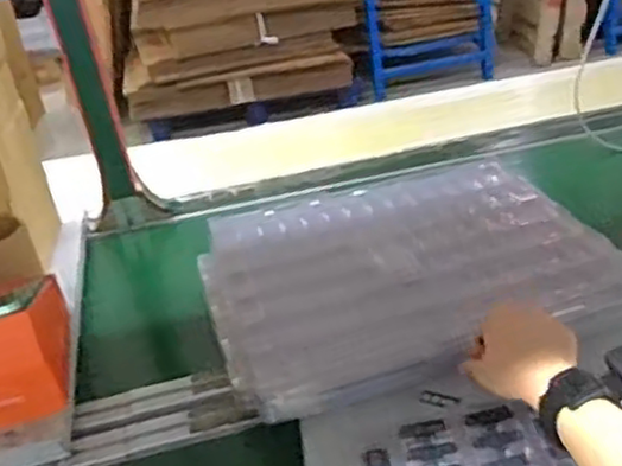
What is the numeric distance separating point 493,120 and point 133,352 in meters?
0.747

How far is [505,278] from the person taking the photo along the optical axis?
0.829m

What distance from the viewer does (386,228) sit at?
0.968 meters

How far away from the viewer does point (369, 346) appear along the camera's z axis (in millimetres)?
765

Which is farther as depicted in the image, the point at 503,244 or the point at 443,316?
the point at 503,244

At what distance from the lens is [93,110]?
1.143 metres

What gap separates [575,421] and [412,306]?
31.1cm

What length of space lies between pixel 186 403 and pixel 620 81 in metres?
1.061

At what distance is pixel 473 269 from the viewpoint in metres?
0.851

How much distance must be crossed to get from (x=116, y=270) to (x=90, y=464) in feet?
1.685

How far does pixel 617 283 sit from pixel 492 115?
2.442 feet

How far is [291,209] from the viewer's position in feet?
3.480

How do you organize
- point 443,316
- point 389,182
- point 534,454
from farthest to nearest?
1. point 389,182
2. point 443,316
3. point 534,454

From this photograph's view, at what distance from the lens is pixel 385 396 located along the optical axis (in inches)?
28.68

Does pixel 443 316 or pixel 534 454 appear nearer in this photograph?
pixel 534 454

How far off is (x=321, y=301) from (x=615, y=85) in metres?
0.935

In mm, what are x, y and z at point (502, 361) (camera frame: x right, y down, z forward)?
(154, 103, 626)

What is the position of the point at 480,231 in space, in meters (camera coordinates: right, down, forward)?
(0.198, -0.001, 0.921)

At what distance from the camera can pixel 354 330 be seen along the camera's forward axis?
2.575 feet

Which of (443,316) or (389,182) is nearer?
(443,316)

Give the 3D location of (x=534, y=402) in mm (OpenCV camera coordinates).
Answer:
(160, 121, 553)

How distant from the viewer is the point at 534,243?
34.46 inches

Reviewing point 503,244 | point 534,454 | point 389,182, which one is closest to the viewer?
point 534,454
